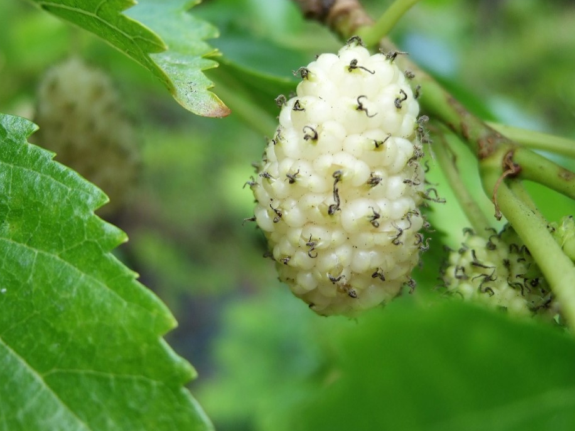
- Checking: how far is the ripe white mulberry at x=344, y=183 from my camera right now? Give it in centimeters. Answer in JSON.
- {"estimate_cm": 8.3}
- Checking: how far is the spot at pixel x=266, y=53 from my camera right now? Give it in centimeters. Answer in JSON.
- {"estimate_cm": 13.2}
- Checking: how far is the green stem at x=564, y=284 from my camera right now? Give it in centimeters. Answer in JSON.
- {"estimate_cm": 7.5}
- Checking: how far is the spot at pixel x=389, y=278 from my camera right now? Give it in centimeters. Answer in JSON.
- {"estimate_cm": 8.5}
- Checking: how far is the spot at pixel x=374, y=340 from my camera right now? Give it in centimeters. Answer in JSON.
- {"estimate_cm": 6.7}
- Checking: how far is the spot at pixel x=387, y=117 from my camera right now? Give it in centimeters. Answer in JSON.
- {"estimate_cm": 8.4}
